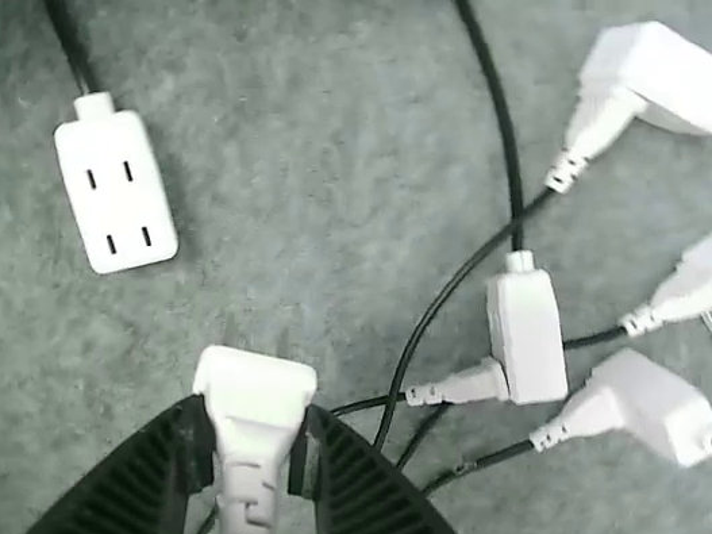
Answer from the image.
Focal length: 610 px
> Is the breadth of the outlet block smaller than 60 mm? (yes/no)
yes
> Which object has the greater depth, the outlet block or the white two-prong plug? Answer in a sentence.
The outlet block is the more distant one.
> What's the overall length of the outlet block (mm)? Answer in a sentence.
My estimate is 56 mm.
